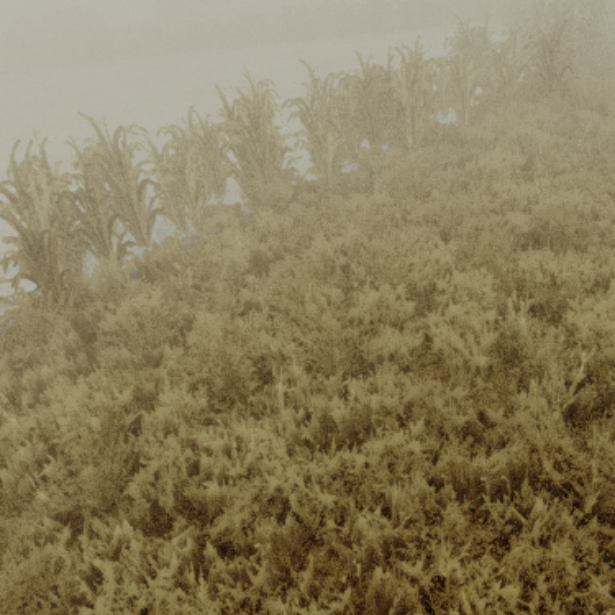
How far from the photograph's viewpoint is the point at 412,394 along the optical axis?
12.7ft

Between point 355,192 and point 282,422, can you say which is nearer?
point 282,422

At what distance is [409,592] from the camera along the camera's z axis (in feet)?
9.86

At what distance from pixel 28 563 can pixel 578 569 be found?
3126mm

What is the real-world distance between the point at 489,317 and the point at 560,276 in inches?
44.4

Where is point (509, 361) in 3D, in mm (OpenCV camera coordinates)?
(1842, 468, 4753)

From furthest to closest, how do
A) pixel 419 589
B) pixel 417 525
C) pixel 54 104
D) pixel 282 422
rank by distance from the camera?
pixel 54 104 > pixel 282 422 > pixel 417 525 > pixel 419 589

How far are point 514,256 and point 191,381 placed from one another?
133 inches

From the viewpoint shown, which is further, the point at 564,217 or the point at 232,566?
the point at 564,217

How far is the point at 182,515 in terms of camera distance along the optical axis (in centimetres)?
406

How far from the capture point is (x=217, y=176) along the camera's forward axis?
356 inches

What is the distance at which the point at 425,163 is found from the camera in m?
8.37

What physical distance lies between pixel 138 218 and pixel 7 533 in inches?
189

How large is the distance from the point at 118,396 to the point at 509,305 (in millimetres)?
3460

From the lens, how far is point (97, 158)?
7.88m

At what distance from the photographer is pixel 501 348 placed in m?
4.78

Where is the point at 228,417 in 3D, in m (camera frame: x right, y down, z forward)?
(-0.63, 0.87, 4.56)

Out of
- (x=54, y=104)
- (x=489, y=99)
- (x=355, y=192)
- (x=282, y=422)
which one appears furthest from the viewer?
(x=54, y=104)

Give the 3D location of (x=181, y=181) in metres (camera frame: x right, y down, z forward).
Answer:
(-1.74, -1.80, 7.29)

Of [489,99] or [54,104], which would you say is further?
[54,104]

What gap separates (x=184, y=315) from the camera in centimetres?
582

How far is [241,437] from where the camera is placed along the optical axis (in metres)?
4.21

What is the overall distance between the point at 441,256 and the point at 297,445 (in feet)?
7.87
